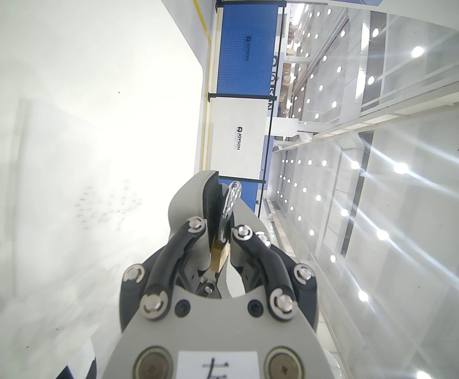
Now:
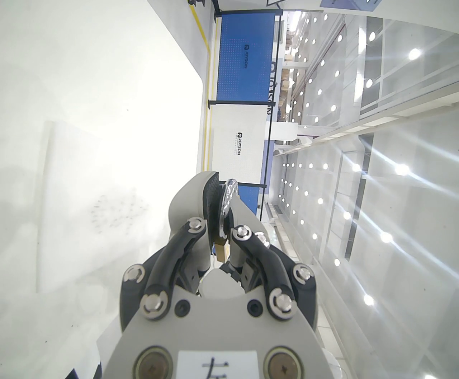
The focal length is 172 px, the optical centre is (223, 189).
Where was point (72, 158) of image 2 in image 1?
[53, 143]
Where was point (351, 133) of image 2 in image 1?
[351, 130]
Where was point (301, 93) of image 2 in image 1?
[302, 89]
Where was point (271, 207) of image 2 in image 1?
[269, 203]
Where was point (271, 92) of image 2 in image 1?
[273, 86]
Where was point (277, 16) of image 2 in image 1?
[280, 8]
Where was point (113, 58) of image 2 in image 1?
[102, 33]
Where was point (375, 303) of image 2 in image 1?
[369, 299]
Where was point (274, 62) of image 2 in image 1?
[276, 56]
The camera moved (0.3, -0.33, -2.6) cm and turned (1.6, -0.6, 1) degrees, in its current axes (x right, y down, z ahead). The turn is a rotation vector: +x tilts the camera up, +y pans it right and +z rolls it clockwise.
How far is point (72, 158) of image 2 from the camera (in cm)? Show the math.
Match in image 1: (53, 143)
Lens distortion: too large to triangulate
Depth by eye ≈ 20.5 cm
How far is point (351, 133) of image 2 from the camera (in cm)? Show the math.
Match in image 1: (351, 130)
Lens distortion: too large to triangulate
Depth by eye ≈ 665.3 cm
